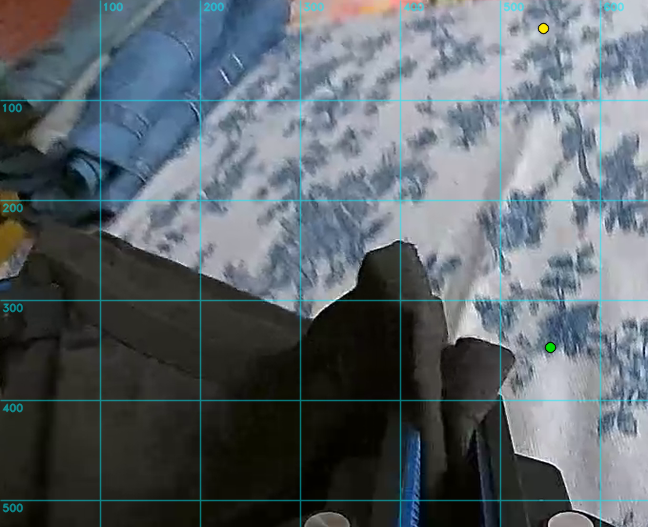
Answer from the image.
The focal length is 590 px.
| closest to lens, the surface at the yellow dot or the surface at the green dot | the surface at the green dot |
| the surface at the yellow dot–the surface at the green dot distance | 261 millimeters |
